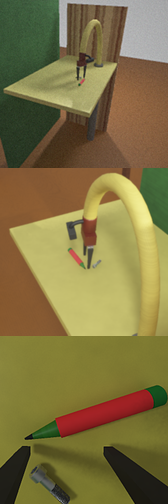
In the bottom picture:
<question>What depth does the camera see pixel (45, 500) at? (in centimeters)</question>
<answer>It's roughly 16.3 centimeters from the lens.</answer>
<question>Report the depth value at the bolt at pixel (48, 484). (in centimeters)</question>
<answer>Around 14.7 centimeters.</answer>
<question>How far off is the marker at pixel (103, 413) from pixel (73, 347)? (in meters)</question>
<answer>Straight line: 0.062 meters.</answer>
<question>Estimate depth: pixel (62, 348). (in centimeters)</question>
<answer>It's about 14.0 centimeters away.</answer>
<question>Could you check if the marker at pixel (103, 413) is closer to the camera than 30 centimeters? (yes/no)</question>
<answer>yes</answer>
